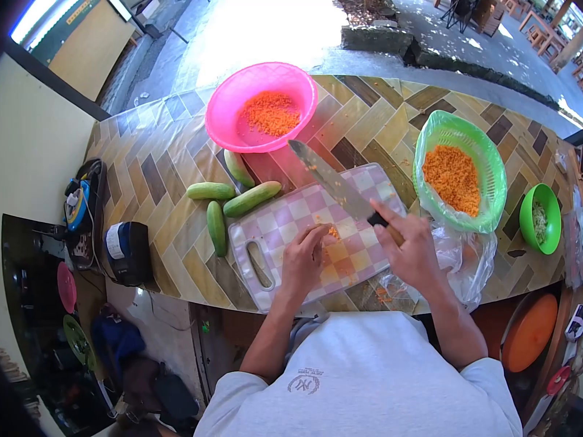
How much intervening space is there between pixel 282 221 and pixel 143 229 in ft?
1.251

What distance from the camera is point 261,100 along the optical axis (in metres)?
0.517

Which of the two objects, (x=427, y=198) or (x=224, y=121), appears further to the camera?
(x=224, y=121)

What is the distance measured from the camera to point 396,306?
0.412 m

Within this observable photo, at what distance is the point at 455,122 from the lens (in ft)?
1.080

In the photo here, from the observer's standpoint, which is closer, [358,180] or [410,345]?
[410,345]

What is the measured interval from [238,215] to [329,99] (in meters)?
0.356

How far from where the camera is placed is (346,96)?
1.637ft

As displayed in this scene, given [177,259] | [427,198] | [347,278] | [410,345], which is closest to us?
[410,345]

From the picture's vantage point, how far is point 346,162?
47.2cm

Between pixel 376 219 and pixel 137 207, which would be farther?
pixel 137 207

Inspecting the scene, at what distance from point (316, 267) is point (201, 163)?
380 millimetres

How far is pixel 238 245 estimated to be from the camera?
465 millimetres

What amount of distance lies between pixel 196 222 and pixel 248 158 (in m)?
0.195

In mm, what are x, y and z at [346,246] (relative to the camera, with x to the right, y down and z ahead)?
(109, 57, 435)

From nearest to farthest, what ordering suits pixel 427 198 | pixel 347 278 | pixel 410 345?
1. pixel 410 345
2. pixel 427 198
3. pixel 347 278

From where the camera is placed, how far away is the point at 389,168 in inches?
17.81

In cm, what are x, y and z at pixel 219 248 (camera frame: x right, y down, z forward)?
(-15.2, 6.3, 45.7)

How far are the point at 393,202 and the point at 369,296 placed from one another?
7.93 inches

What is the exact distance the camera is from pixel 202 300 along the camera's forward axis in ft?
1.538

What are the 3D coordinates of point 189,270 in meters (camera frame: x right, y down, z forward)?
(-0.246, 0.123, 0.487)

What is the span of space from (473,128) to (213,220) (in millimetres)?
588

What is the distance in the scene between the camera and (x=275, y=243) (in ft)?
1.496
